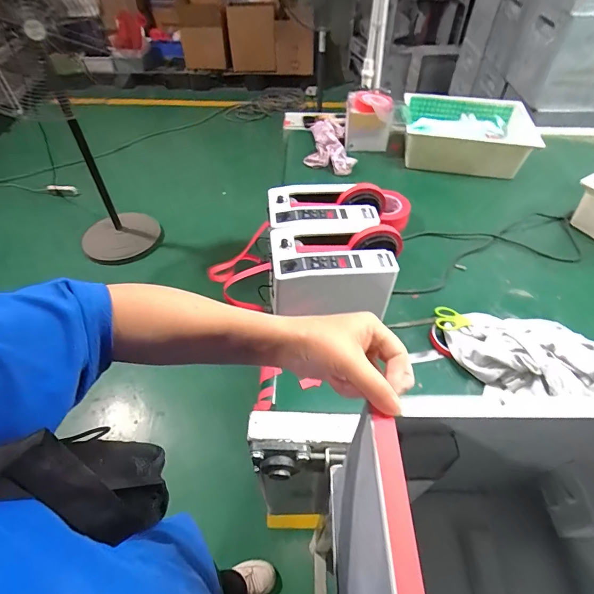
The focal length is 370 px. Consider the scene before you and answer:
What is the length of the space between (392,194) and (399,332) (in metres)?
0.392

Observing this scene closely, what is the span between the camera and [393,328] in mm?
716

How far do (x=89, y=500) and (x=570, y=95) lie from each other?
2.011 m

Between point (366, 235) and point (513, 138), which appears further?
point (513, 138)

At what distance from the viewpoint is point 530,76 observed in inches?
59.53

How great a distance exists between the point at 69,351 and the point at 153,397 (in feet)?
3.953

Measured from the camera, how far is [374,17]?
1.075 m

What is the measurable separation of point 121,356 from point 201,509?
3.562ft

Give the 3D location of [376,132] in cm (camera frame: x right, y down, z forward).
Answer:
(23.9, -49.7, 112.5)

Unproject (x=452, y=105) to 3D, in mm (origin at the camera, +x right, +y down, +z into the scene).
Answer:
(491, -604, 1172)

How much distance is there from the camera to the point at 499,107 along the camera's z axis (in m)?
1.166

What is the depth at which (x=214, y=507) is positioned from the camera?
1.198m

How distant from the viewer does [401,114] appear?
107.9cm

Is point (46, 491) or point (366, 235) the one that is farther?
point (366, 235)

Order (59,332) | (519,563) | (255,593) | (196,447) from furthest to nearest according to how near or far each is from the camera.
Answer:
(196,447) → (255,593) → (519,563) → (59,332)

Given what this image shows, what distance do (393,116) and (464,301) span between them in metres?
0.635

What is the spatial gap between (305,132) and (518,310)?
0.836 meters

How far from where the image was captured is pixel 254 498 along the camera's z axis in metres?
1.175

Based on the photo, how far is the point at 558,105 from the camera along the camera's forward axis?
1536 mm

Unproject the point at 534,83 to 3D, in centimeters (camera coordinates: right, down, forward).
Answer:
(94.8, -85.2, 148.4)

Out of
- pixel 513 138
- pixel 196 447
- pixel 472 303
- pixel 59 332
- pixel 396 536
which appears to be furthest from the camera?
pixel 196 447

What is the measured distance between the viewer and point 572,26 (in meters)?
1.291

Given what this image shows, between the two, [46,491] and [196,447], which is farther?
[196,447]
